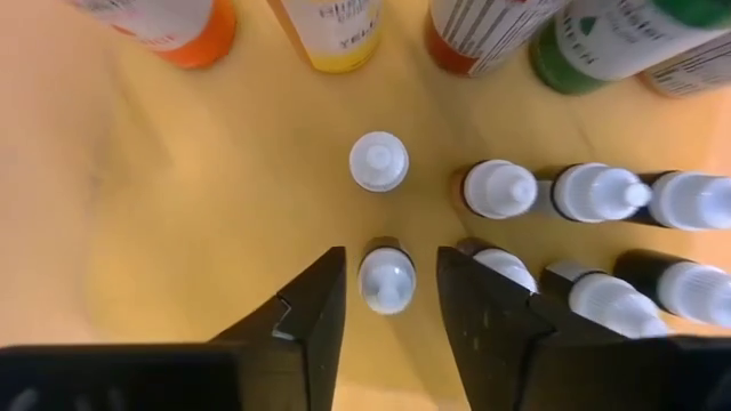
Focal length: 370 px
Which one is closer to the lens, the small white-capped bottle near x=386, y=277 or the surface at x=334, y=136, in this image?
the small white-capped bottle near x=386, y=277

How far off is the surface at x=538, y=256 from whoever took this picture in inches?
5.6 inches

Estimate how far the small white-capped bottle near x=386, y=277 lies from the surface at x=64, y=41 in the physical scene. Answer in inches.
6.1 inches

